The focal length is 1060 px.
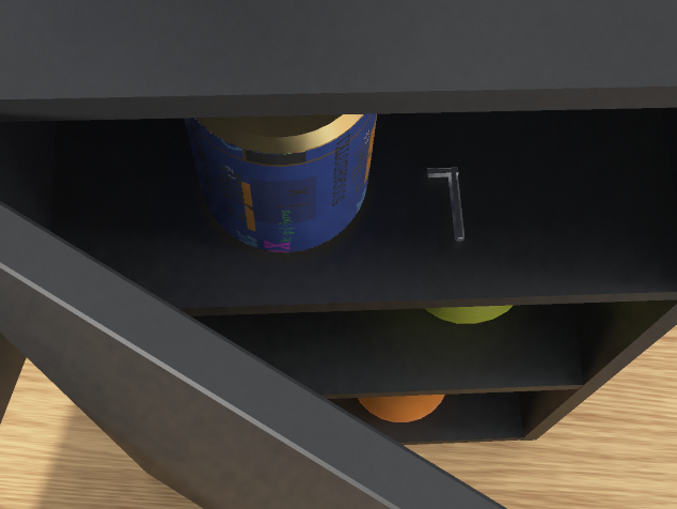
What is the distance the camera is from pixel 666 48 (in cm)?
28.5

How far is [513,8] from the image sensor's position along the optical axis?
28.8 cm

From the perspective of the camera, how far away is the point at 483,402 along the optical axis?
2.726 ft

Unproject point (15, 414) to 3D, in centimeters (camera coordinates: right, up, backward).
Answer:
(-25.0, -12.4, -83.1)

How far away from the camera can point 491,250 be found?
46.7 cm

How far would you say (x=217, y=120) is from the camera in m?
0.363

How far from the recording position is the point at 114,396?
39.1 cm

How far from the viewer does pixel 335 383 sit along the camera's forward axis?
2.097 feet

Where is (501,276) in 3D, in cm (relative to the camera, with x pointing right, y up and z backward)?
(7.1, -1.0, -46.3)

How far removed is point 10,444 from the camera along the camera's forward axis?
823 mm
